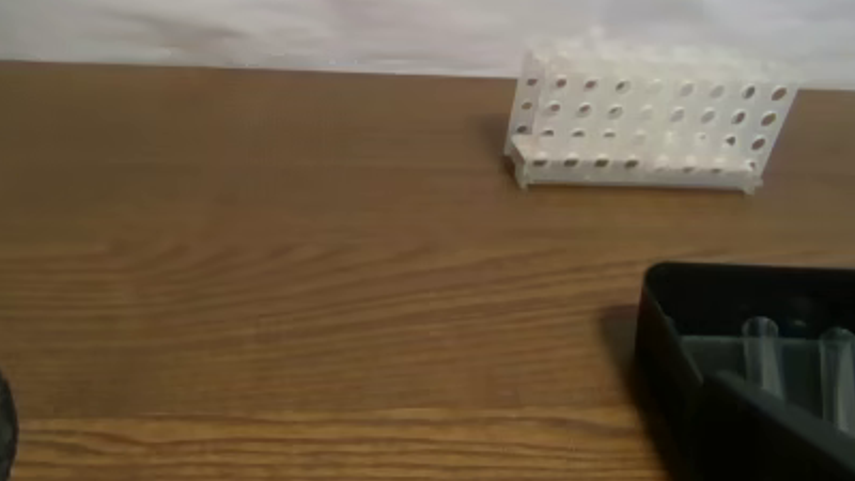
Would moving the rack at (x=650, y=118) left or right bring it to the horizontal centre of the image?
left
From this view, does the rack at (x=650, y=118) appear wider than 20 cm? Yes or no?
no
Tell me whether the tray at (x=682, y=381) has to head closer to the camera or farther from the camera to reach the rack at (x=650, y=118).
farther
The tray at (x=682, y=381) is the goal: which vertical direction on screen gets the rack at (x=650, y=118) there?
down
camera fixed. does the tray at (x=682, y=381) move left or right to get centred horizontally?
left
